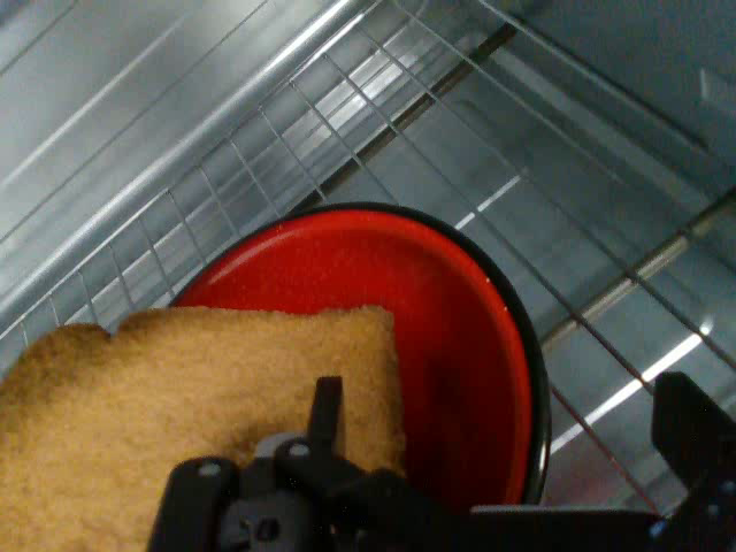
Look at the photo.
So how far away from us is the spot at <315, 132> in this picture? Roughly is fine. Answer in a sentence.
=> The spot at <315, 132> is at a depth of 0.38 m.
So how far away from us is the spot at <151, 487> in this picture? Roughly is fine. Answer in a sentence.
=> The spot at <151, 487> is at a depth of 0.21 m.
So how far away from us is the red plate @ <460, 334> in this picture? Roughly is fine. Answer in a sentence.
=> The red plate @ <460, 334> is at a depth of 0.21 m.
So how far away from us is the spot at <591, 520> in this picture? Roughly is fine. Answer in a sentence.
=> The spot at <591, 520> is at a depth of 0.10 m.
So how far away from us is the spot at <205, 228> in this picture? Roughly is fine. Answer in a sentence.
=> The spot at <205, 228> is at a depth of 0.38 m.
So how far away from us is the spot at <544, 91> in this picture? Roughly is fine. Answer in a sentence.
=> The spot at <544, 91> is at a depth of 0.32 m.
